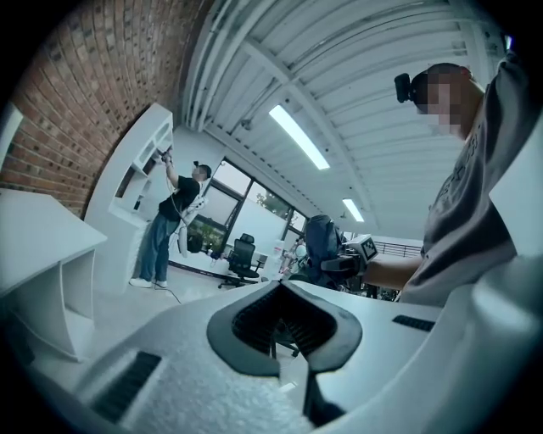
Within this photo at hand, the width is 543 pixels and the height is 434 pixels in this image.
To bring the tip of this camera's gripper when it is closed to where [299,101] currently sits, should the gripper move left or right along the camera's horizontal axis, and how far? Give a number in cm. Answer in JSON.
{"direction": "right", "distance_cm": 27.5}

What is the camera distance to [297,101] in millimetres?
1398

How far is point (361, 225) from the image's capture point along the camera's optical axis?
395.6 centimetres

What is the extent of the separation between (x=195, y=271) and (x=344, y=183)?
12.361 feet

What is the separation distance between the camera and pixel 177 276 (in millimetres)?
1805

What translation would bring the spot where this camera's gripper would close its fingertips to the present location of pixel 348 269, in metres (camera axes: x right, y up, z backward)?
(0.168, -0.075, -0.167)

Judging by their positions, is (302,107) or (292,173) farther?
(292,173)

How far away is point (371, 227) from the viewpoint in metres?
3.759

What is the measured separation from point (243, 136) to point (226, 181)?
1.109 meters

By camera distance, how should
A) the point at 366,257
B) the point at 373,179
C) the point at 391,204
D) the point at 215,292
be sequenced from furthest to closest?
the point at 391,204, the point at 373,179, the point at 215,292, the point at 366,257

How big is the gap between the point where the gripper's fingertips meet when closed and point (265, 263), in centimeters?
354.4

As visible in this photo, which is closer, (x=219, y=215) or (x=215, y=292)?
(x=215, y=292)

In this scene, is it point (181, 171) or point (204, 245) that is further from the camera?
point (204, 245)

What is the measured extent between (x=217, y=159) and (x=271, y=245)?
270.0cm

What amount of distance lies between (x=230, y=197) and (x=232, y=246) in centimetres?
122.8

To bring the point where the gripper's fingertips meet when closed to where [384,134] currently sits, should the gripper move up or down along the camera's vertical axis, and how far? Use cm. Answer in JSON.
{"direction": "up", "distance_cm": 119.7}

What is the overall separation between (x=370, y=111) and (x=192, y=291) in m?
3.533

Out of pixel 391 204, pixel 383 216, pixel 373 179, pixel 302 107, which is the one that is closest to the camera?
pixel 302 107

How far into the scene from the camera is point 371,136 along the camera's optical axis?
141.7 centimetres

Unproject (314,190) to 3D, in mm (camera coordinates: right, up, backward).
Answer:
(1091, 751, -3541)

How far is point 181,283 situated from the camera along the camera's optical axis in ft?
5.490

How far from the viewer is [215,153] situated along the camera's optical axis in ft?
8.216

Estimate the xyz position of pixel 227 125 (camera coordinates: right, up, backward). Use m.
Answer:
(-1.007, 1.899, -2.262)

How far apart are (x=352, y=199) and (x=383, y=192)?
77.7 centimetres

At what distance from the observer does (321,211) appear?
4.720 meters

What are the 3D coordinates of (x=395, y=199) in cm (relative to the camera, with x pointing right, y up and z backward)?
(274.9, 39.0, -230.7)

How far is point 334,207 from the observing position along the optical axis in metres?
3.997
